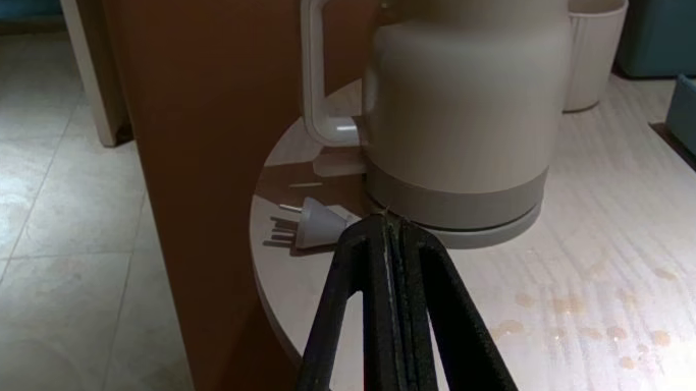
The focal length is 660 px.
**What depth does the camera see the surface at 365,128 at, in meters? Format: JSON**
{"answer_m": 0.489}

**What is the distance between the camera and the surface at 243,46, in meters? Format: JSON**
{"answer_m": 0.765}

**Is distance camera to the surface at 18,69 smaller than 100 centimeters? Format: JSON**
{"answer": false}

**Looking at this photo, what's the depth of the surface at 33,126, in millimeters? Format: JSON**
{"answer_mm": 2156}

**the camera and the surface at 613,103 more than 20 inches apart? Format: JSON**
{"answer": true}

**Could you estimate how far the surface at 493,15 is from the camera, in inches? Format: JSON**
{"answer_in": 16.2}

